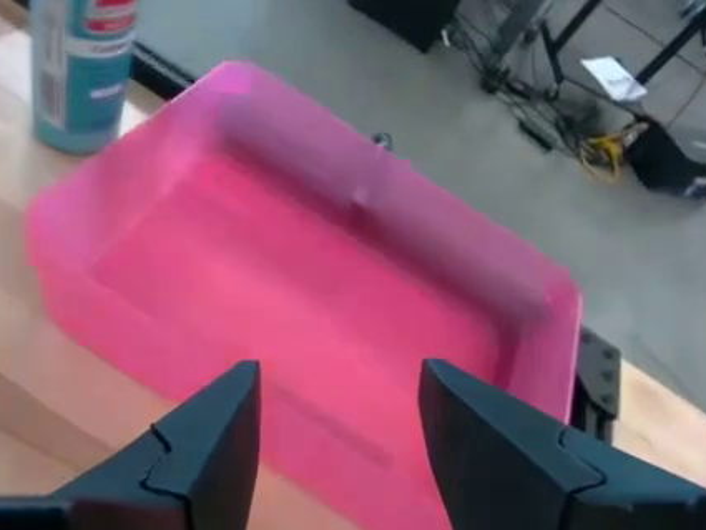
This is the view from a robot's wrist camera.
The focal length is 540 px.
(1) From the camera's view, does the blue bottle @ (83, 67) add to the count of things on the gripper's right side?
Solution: No
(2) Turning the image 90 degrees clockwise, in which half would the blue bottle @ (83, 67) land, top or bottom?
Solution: Top
